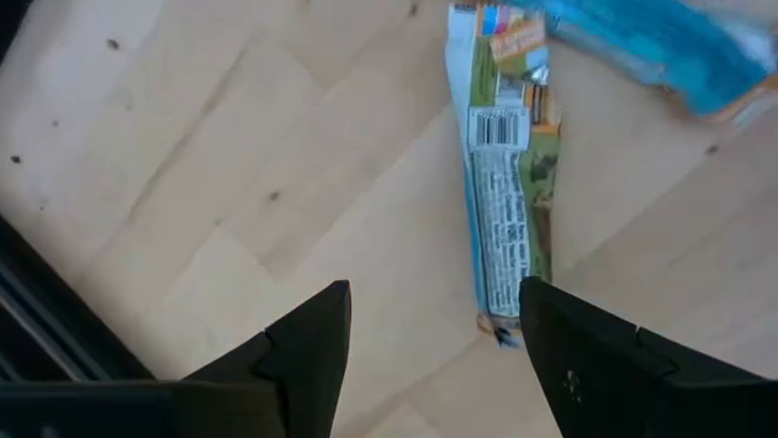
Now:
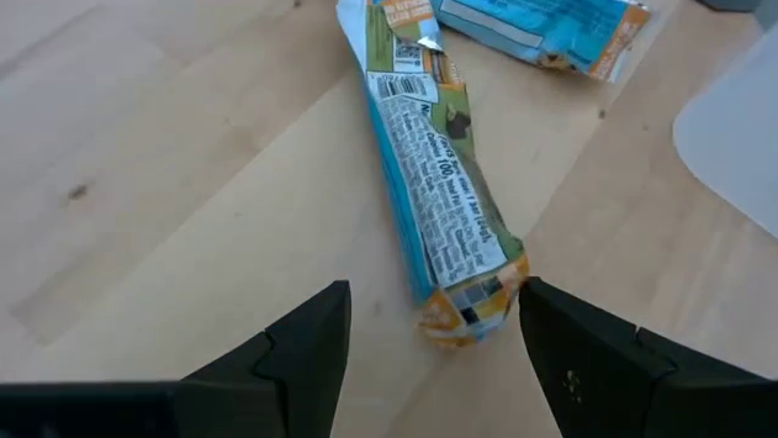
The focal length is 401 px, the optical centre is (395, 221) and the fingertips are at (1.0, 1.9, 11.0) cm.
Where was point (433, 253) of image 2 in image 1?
[490, 291]
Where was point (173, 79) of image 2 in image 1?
[319, 105]
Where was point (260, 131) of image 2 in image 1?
[383, 155]
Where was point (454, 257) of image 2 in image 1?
[502, 300]
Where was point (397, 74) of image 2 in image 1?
[497, 110]
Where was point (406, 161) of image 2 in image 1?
[484, 217]
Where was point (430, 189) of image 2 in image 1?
[497, 247]
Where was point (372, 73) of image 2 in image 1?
[474, 109]
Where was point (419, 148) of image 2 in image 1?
[496, 210]
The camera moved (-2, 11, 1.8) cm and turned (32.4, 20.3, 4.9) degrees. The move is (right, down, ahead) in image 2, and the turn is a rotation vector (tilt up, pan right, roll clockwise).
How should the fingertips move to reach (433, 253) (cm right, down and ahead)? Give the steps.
In image 1: (490, 291)
Lens distortion: small
With the camera's turn undone = (490, 291) rotated by (-32.4, -20.3, -4.9) degrees = (368, 575)
Disparity in y = 575 − 253 = 322 px
Pixels from centre = 575 − 221 = 354 px
Depth = (focal length × move down − pixels from centre × move ahead) ÷ disparity = (401 × 11 − 354 × 1.8) ÷ 322 = (4411 − 637.2) ÷ 322 = 3773.8 ÷ 322 = 11.7 cm
Right of the camera = (x − centre x) × depth ÷ focal length = (433 − 395) × 11.7 ÷ 401 = 1.1 cm
Down from the camera = (y − centre y) × depth ÷ focal length = (253 − 221) × 11.7 ÷ 401 = 0.9 cm
From the fingertips = (right, down, depth) − fingertips = (1.1, 0.9, 11.7) − (1.0, 1.9, 11.0) = (0.1, -1.0, 0.7) cm
Would closing now pinch that exact spot? maybe
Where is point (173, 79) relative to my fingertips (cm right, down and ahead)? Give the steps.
In image 1: (319, 105)
Lens distortion: small
With the camera's turn undone = (319, 105) rotated by (-32.4, -20.3, -4.9) degrees = (148, 356)
Disparity in y = 356 − 79 = 277 px
Pixels from centre = 356 − 221 = 135 px
Depth = (focal length × move down − pixels from centre × move ahead) ÷ disparity = (401 × 11 − 135 × 1.8) ÷ 277 = (4411 − 243) ÷ 277 = 4168 ÷ 277 = 15.0 cm
Right of the camera = (x − centre x) × depth ÷ focal length = (173 − 395) × 15.0 ÷ 401 = -8.3 cm
Down from the camera = (y − centre y) × depth ÷ focal length = (79 − 221) × 15.0 ÷ 401 = -5.3 cm
From the fingertips = (right, down, depth) − fingertips = (-8.3, -5.3, 15.0) − (1.0, 1.9, 11.0) = (-9.3, -7.2, 4.0) cm
Would closing now pinch that exact spot? no
